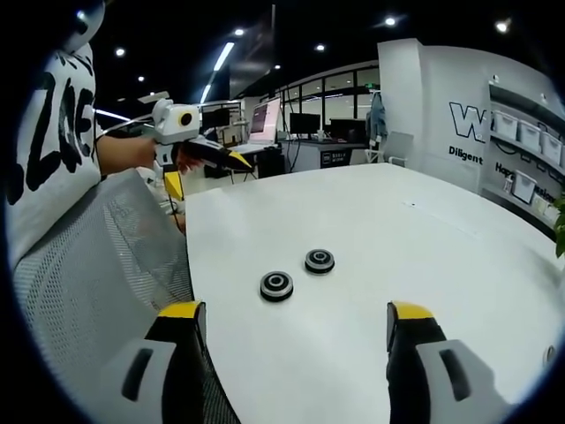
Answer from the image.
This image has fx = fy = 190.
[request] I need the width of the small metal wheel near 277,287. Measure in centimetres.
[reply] Close to 4.0 centimetres.
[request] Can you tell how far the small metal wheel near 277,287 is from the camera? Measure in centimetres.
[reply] It's 21.8 centimetres away.
